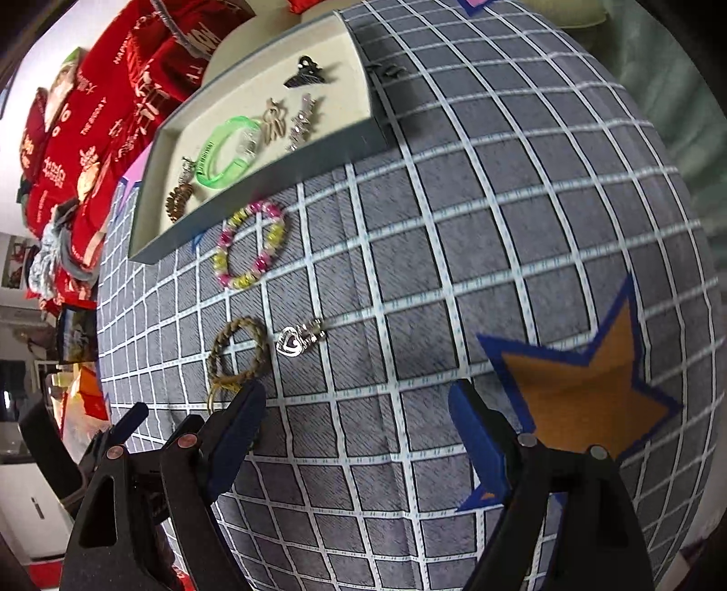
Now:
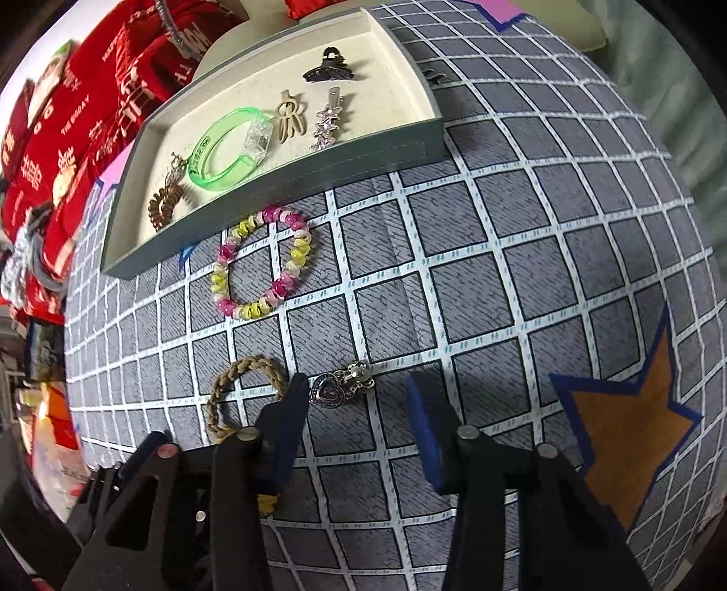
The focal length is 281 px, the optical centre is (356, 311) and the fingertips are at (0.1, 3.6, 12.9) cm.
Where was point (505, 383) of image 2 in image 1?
[432, 340]
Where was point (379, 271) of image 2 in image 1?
[331, 246]
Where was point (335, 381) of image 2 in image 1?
[297, 334]
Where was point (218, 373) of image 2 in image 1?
[217, 332]
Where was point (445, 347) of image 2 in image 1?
[379, 306]
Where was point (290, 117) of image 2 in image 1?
[272, 122]
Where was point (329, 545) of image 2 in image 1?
[295, 481]
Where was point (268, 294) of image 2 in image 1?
[254, 268]
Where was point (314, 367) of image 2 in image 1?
[284, 323]
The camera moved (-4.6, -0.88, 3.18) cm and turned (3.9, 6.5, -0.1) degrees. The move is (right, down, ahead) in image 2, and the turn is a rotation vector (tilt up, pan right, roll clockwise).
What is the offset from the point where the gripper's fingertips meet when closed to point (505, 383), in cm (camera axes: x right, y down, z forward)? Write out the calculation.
Match in image 1: (432, 340)
Lens distortion: too large to triangulate
Depth ≈ 11.5 cm
Right of the camera ≈ 7.0 cm
Down from the camera ≈ 3.4 cm
Offset = (right, down, depth) − fingertips = (7.0, 3.4, 11.5) − (0.1, 3.6, 12.9) = (6.9, -0.2, -1.4) cm
Between the fingers? no
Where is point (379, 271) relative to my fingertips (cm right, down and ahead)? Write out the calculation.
Match in image 1: (331, 246)
Lens distortion: small
With the camera's turn undone = (331, 246) rotated by (-3.9, -6.5, 0.1) degrees = (299, 265)
Parallax in x = 299 − 379 = -80 px
Pixels from centre = 299 − 356 = -57 px
Depth = (focal length × move right − pixels from centre × move ahead) / parallax = (281 × (-4.6) − (-57) × 3.18) / (-80) = (-1292.6 − (-181.26)) / (-80) = -1111.34 / (-80) = 13.9 cm
Right of the camera = (x − centre x) × depth / focal length = (379 − 356) × 13.9 / 281 = 1.1 cm
Down from the camera = (y − centre y) × depth / focal length = (271 − 311) × 13.9 / 281 = -2.0 cm
Offset = (right, down, depth) − fingertips = (1.1, -2.0, 13.9) − (0.1, 3.6, 12.9) = (1.0, -5.6, 1.0) cm
Between the fingers? no
